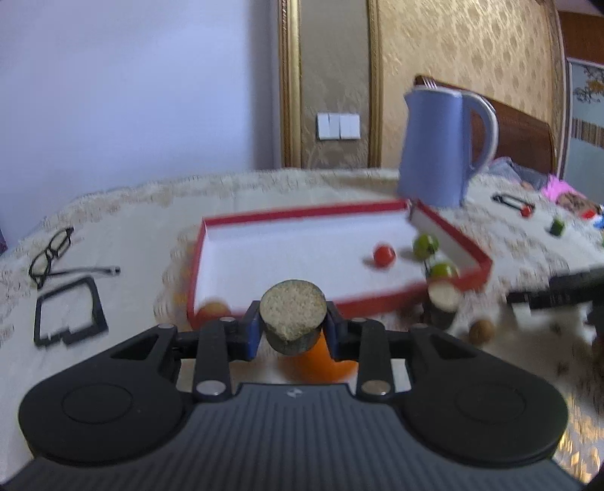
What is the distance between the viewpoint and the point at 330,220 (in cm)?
39.4

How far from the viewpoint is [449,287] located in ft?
0.732

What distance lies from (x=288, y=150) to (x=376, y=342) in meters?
0.902

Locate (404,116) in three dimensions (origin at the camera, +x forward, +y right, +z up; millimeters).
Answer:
(1081, 477, 534)

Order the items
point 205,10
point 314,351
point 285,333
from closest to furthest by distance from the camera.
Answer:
point 285,333, point 314,351, point 205,10

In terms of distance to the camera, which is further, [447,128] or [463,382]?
[447,128]

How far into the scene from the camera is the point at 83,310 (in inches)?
9.32

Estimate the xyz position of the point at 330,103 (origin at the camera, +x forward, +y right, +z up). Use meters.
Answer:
(0.910, 0.125, 0.478)

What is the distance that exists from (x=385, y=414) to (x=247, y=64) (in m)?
1.034

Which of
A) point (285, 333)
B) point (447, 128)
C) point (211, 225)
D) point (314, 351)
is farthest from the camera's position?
point (447, 128)

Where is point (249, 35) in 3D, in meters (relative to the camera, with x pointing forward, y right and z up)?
(0.791, -0.159, 0.712)

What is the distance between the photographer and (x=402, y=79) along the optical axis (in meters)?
1.011

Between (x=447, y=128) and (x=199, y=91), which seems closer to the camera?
(x=447, y=128)

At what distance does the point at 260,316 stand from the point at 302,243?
0.239 meters

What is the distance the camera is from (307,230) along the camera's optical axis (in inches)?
15.28

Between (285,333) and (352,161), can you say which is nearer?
(285,333)

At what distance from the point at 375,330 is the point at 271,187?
0.516 metres

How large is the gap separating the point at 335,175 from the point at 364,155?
1.414 ft

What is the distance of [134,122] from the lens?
78.3 centimetres

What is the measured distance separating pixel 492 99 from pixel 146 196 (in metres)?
1.819

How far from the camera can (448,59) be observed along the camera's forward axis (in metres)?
1.046

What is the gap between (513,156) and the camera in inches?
52.33

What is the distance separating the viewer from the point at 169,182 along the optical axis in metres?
0.658
